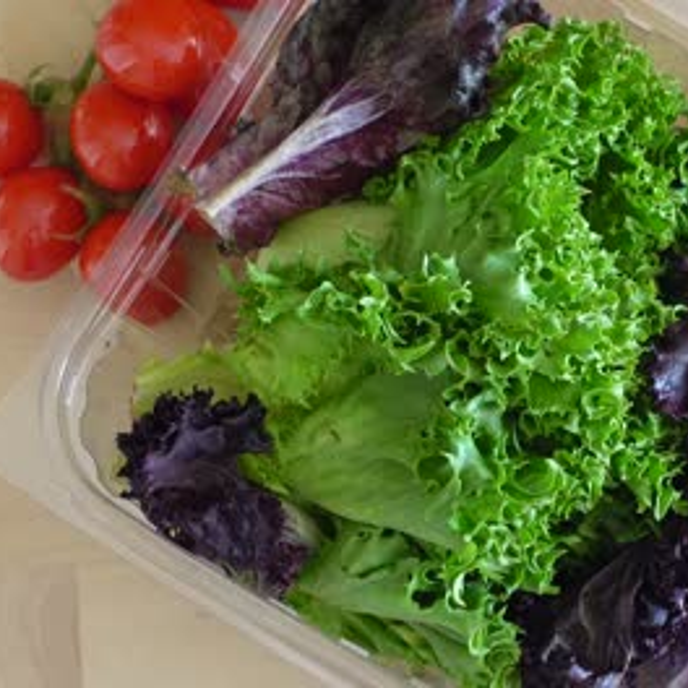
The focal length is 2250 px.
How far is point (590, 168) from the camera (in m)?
0.525
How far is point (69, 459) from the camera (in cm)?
55.3
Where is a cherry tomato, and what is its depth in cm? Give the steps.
Location: (35, 222)
Opposite edges: (22, 280), (50, 168)
Apparent span = √((50 − 22)² + (280 − 168)²) = 115 px
Physical span ≈ 3.0 cm
Distance from the camera = focal length × physical span ÷ apparent span = 2250 × 3.0 ÷ 115 = 58.7 cm
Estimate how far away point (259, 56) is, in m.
0.565
